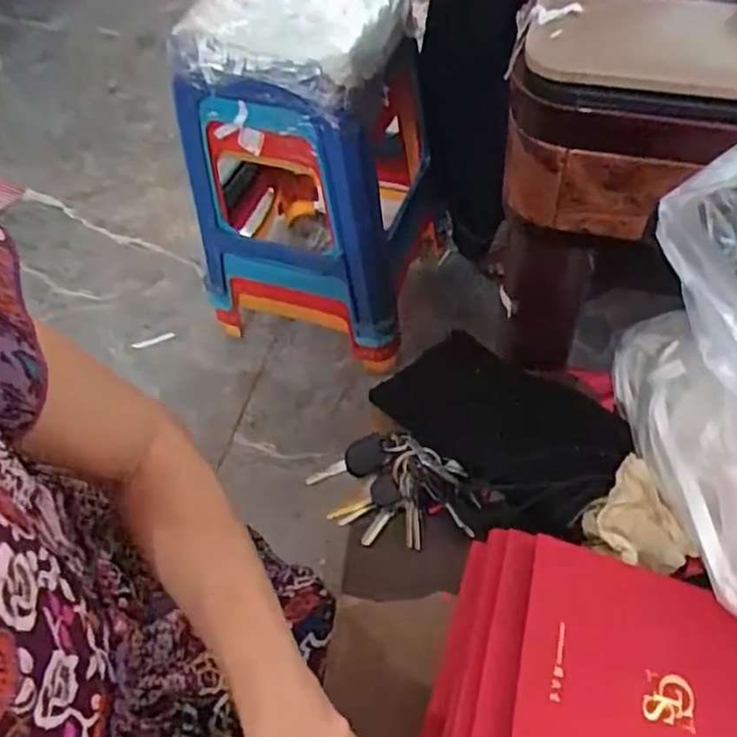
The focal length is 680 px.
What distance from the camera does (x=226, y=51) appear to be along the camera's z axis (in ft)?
2.80

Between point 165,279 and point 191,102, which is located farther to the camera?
point 165,279

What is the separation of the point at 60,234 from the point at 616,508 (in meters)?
1.35

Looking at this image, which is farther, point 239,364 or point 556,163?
point 239,364

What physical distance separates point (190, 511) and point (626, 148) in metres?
0.34

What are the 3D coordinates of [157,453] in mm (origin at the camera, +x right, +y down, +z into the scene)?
(-124, 50, 407)

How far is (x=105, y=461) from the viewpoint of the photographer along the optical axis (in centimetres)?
40.0

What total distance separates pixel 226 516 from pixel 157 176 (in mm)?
1366

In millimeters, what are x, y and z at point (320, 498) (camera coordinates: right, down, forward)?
(-75, 205, 1071)

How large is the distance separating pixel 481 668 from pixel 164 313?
40.99 inches

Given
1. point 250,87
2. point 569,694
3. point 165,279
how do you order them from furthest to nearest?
point 165,279 → point 250,87 → point 569,694

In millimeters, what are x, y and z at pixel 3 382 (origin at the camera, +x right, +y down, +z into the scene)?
(-172, 7, 327)

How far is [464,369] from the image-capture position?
558mm

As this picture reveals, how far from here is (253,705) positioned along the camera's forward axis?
1.196 ft

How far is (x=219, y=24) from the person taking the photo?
0.92 metres

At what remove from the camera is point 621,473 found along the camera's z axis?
0.46 meters

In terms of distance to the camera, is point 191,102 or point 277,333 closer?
point 191,102

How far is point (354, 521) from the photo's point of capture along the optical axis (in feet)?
1.70

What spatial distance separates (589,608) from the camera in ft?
1.28

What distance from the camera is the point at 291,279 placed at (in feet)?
3.56

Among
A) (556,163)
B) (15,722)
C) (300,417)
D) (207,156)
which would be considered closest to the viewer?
(15,722)

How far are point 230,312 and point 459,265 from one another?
455mm

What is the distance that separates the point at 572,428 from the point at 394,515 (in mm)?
148
